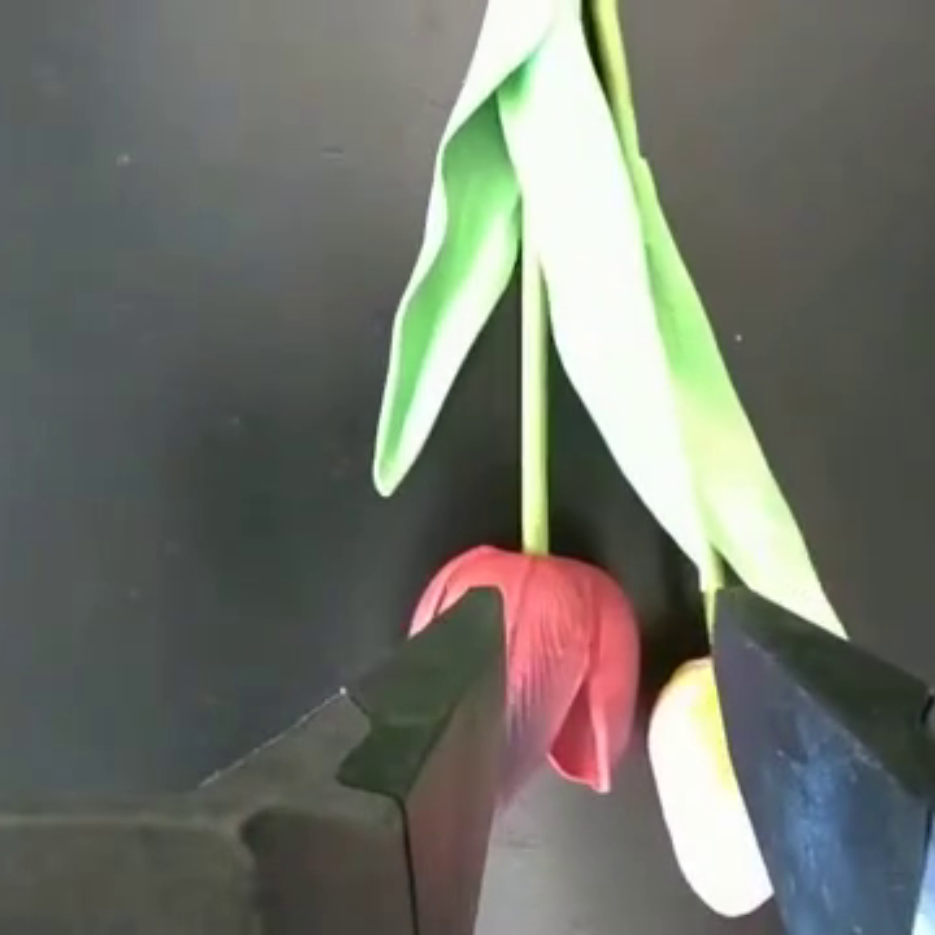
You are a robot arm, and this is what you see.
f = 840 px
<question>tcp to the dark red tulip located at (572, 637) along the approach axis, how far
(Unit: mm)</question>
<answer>23 mm</answer>
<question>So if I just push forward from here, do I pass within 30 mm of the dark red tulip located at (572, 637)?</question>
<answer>yep</answer>
